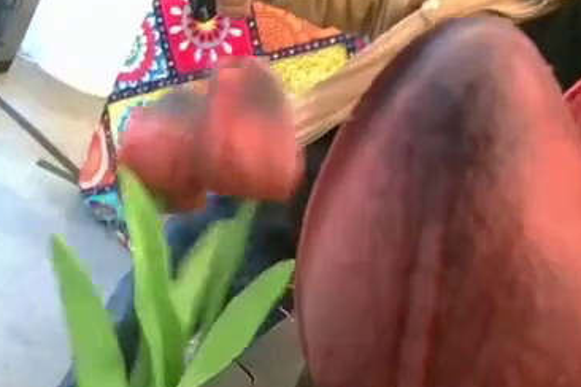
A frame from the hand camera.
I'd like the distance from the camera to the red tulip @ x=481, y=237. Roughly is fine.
0.06 metres

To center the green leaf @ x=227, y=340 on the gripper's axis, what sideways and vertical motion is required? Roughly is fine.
left: 0.04 metres / down: 0.04 metres

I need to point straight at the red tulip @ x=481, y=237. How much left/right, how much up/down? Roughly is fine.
right: 0.01 metres / up: 0.03 metres

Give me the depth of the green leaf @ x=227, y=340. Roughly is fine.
0.18 metres

